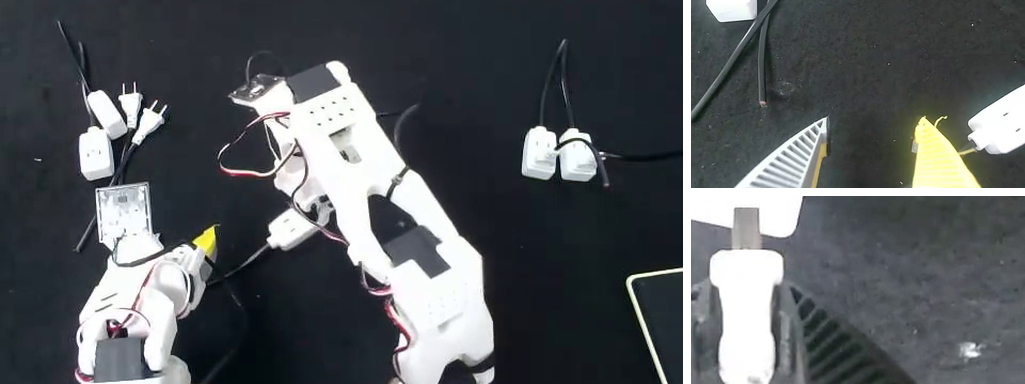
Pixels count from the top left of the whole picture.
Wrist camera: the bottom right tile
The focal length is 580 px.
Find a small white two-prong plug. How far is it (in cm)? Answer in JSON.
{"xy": [744, 351], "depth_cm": 12.1}
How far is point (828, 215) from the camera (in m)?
0.159
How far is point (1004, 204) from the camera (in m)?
0.152
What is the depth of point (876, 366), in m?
0.103
